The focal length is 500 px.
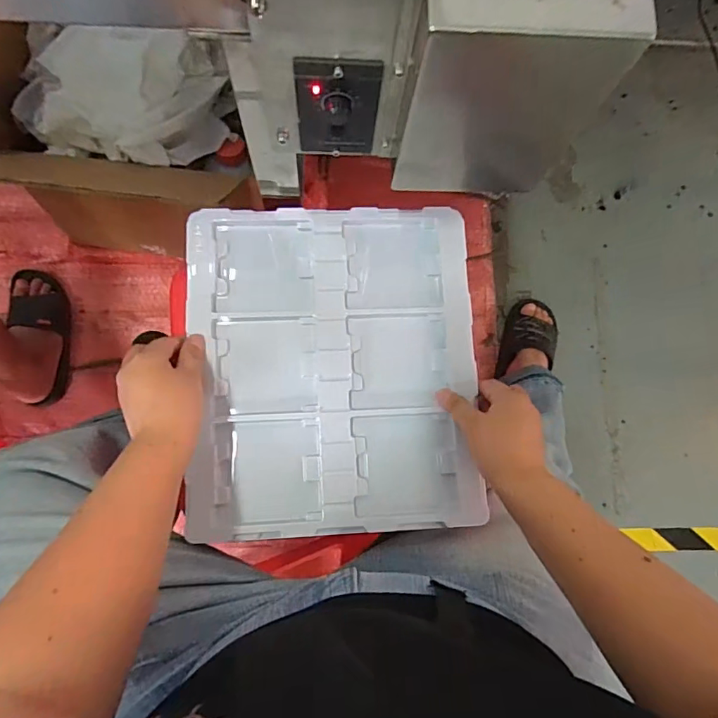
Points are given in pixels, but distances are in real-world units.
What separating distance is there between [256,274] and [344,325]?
102 millimetres

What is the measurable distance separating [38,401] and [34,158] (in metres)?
0.434

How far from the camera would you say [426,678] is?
20.5 cm

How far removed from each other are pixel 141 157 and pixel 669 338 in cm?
105.5

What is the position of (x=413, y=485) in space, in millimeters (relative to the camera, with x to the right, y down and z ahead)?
(52, 121, 477)

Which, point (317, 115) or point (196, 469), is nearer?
point (317, 115)

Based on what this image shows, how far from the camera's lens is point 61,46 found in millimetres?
664

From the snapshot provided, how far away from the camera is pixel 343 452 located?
0.471 metres

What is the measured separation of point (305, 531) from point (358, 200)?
2.244ft

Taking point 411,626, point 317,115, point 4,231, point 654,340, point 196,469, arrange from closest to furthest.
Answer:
1. point 411,626
2. point 317,115
3. point 196,469
4. point 4,231
5. point 654,340

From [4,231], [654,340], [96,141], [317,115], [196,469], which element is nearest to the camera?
[317,115]

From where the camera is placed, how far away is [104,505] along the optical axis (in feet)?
1.017

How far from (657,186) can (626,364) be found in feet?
1.380

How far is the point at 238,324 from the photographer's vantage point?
0.490m

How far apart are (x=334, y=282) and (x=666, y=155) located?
1.023m

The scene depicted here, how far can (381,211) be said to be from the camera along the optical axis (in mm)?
520

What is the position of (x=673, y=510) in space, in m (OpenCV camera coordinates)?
(0.648, 0.313, 1.028)

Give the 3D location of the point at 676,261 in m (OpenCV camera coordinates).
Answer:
(0.690, -0.212, 1.081)

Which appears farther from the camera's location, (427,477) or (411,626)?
(427,477)

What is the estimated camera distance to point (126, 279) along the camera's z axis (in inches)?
37.65

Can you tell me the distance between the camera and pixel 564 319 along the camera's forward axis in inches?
40.76

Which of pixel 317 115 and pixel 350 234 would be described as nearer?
pixel 317 115

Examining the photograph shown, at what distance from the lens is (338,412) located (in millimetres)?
476
